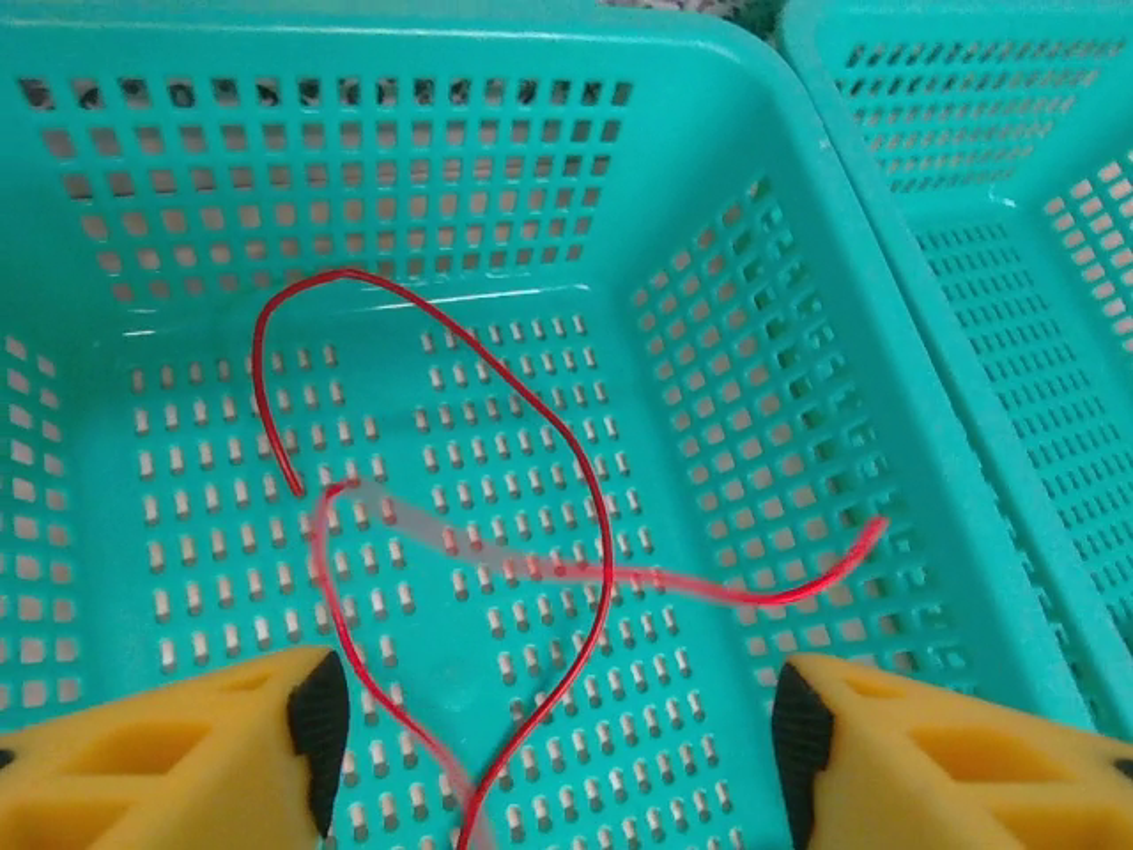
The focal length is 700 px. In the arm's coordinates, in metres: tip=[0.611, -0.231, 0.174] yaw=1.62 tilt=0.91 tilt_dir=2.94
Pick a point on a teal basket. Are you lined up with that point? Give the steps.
Teal basket: pixel (615, 186)
Going straight down, the gripper lands at: (421, 712)
Gap right in the image ≈ 0.047 m
Gap up in the image ≈ 0.174 m
Image right, in the arm's axes = (cos(yaw), sin(yaw)) = (cos(1.62), sin(1.62)) = (-0.049, 0.999)
Image up, in the arm's axes = (-sin(yaw), cos(yaw)) = (-0.999, -0.049)
Move = gap right × image right + gap up × image up = 0.047 × (-0.049, 0.999) + 0.174 × (-0.999, -0.049) = (-0.176, 0.038) m
Target = tip + move = (0.611, -0.231) + (-0.176, 0.038) = (0.435, -0.193) m
Length of the move = √((-0.176)² + 0.038²) = 0.180 m
Lined up (within 0.02 m)? 0.180 ≥ 0.02, so no
